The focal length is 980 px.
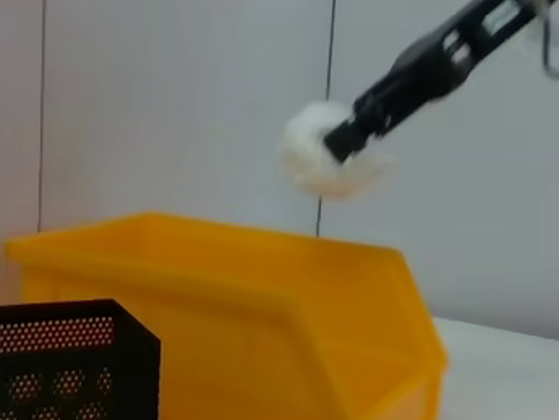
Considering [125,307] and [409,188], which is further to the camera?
[409,188]

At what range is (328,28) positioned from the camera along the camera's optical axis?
37.61 inches

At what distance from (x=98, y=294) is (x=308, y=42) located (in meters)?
0.469

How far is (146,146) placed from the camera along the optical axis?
71.4 cm

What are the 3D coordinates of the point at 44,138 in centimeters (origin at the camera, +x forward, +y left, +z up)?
(61.4, 14.7, 4.5)

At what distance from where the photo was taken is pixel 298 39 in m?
0.908

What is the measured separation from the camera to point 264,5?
0.841m

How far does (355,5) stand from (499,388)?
1.306 ft

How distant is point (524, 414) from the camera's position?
0.676 meters

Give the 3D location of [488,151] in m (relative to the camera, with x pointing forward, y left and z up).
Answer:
(0.895, -0.187, 0.052)

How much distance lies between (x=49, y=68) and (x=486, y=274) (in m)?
0.467

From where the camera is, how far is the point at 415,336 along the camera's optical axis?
0.575 m

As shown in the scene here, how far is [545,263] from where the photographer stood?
881 mm

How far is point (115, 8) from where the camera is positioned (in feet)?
2.171

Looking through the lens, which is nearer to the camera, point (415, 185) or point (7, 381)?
point (7, 381)

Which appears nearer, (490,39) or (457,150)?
(490,39)

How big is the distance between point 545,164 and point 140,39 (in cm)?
38.4
